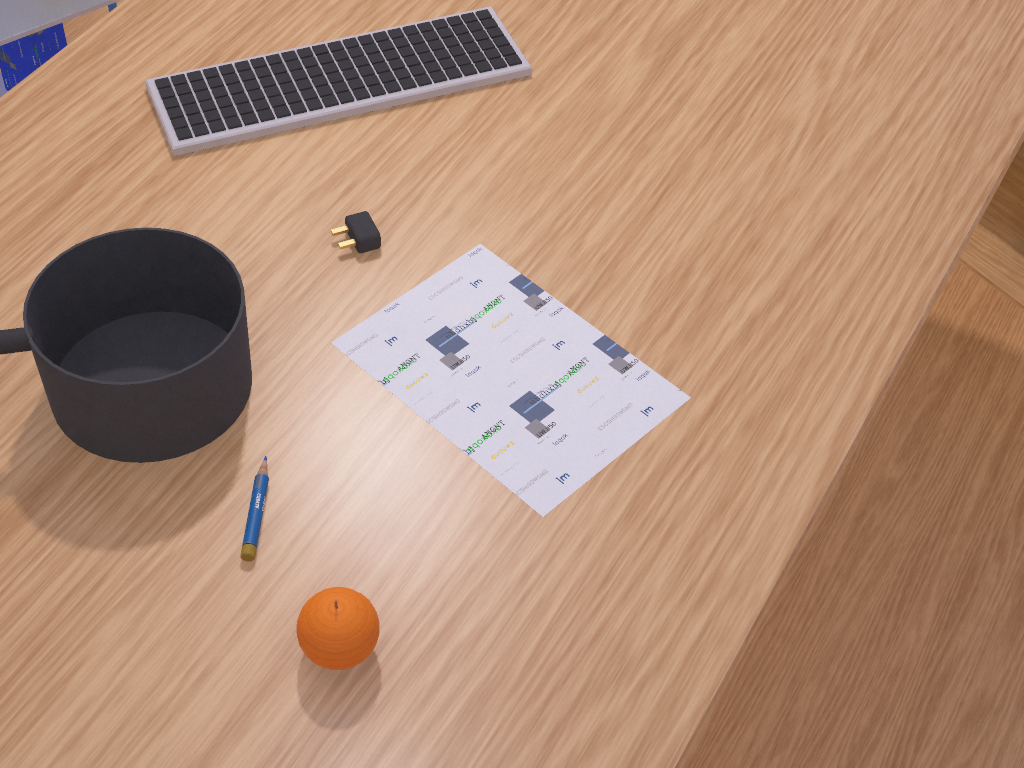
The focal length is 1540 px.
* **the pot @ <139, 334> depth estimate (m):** 1.54
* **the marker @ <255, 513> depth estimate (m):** 1.39
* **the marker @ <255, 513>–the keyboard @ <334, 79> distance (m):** 0.62
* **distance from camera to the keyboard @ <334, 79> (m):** 1.80
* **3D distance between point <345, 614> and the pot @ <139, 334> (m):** 0.43
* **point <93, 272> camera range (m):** 1.50
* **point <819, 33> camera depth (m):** 1.92
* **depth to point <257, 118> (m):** 1.75
